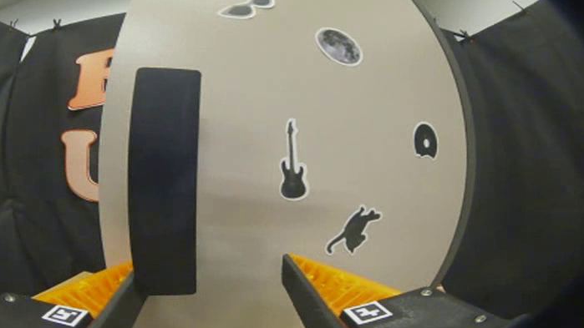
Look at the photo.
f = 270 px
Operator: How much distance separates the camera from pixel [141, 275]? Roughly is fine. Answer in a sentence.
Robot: It's about 10 cm away.
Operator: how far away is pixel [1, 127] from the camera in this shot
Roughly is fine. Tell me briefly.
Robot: 44 cm, roughly.
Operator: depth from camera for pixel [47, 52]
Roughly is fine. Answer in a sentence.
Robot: Pixel [47, 52] sits about 51 cm away.
